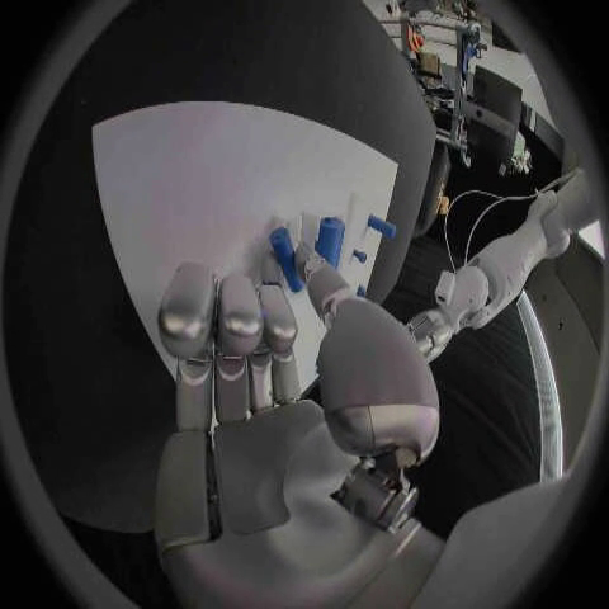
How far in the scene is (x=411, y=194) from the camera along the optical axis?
0.372m

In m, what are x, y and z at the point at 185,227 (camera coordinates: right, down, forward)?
(-0.068, -0.036, 0.085)

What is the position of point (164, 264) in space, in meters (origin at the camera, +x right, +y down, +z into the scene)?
(-0.082, -0.019, 0.083)

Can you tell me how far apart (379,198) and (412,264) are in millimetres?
1759

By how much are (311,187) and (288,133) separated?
44mm

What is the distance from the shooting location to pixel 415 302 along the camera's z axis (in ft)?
3.960

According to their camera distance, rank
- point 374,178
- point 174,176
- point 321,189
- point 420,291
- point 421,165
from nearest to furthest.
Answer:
point 174,176 → point 321,189 → point 374,178 → point 421,165 → point 420,291

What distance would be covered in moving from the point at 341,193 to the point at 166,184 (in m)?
0.161

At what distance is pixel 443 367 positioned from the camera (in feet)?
2.789

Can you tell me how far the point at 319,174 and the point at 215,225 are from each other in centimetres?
9.6

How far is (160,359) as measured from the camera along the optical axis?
0.105m

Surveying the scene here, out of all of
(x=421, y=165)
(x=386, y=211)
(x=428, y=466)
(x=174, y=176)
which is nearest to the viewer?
(x=174, y=176)

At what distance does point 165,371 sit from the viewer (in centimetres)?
11.2

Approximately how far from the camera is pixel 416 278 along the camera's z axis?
1427 millimetres

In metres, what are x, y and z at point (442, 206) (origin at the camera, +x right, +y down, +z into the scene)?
(1.559, -0.850, 1.359)

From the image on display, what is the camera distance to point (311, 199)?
5.66 inches

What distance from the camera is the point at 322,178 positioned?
0.140 m

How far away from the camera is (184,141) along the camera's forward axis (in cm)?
6.2

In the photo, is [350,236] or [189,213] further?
[350,236]

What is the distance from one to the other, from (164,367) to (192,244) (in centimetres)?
8.6

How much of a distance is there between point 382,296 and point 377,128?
1.658ft

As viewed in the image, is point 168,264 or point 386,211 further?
point 386,211

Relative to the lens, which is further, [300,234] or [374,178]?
[374,178]
